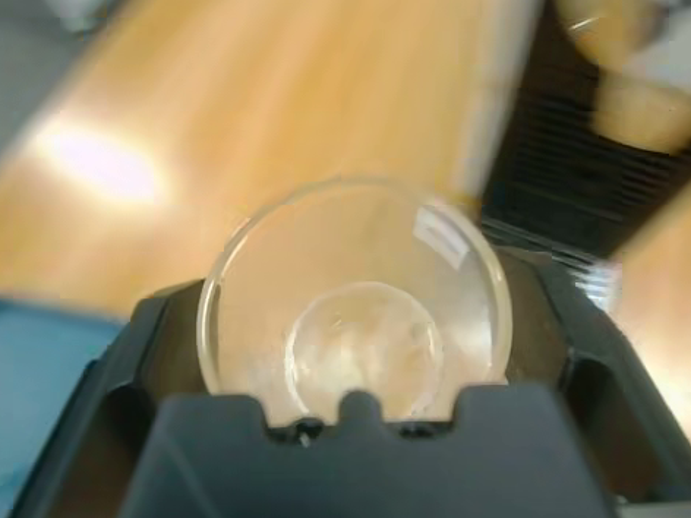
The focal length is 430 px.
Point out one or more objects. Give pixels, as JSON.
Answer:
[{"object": "clear plastic cup", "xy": [357, 309]}]

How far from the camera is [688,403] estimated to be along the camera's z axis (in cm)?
22.9

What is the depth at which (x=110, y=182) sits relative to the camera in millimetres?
313

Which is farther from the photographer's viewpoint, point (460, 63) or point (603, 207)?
point (460, 63)

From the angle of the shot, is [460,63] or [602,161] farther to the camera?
[460,63]

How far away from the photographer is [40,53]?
138.4 centimetres

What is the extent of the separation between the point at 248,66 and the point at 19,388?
27.2 cm

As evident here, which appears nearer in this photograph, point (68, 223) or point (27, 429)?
point (27, 429)

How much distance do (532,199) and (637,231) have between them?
54mm

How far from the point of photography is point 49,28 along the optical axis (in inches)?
56.20

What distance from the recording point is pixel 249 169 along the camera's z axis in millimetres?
312

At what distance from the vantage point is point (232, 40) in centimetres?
36.6

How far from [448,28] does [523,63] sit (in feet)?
0.71

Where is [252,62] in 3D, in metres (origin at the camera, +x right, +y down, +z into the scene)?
(-0.072, -0.151, 0.355)

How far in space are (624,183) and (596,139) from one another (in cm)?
3.0

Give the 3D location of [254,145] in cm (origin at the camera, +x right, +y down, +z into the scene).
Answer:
(-6.5, -8.0, 32.0)

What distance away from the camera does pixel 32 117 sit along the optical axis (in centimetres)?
127.6

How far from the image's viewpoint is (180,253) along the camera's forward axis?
286mm
